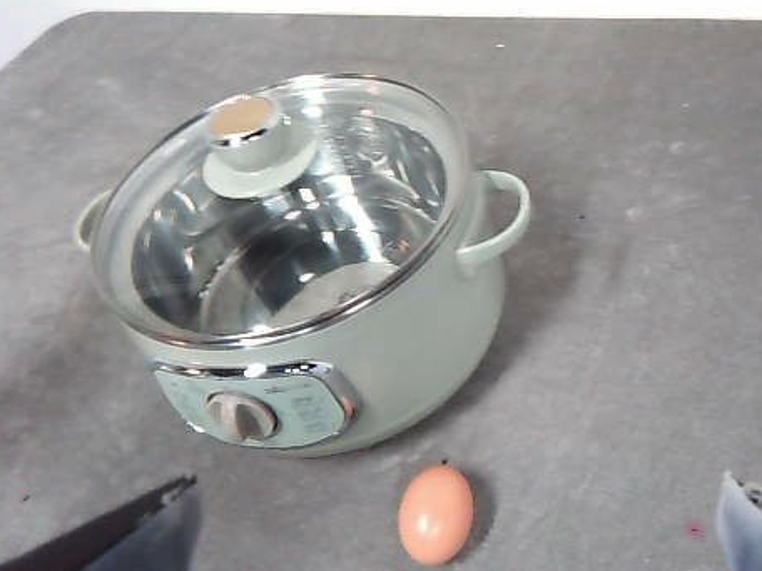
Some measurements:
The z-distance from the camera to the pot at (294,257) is 54.5 centimeters.
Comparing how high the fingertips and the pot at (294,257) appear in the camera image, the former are lower.
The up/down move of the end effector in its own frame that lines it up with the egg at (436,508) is 16.2 centimeters down.
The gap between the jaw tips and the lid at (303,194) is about 41.9 centimeters.
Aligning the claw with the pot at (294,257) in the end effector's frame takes 13.1 centimeters to the left and 6.1 centimeters down.
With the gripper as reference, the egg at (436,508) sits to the left.
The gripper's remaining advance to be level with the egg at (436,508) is 24.5 centimeters.
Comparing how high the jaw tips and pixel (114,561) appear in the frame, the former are higher.
